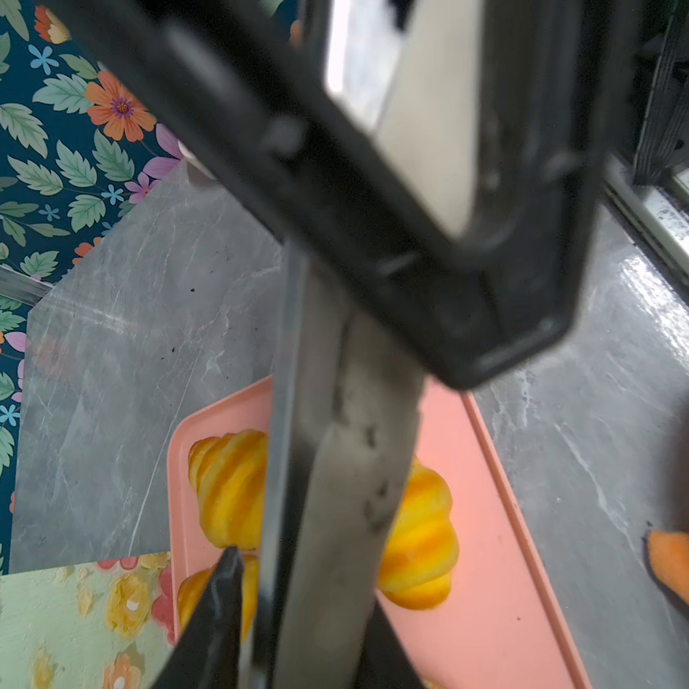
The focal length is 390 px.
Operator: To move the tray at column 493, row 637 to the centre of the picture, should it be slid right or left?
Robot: Left
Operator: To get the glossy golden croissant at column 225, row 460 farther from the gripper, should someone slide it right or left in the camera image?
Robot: Left
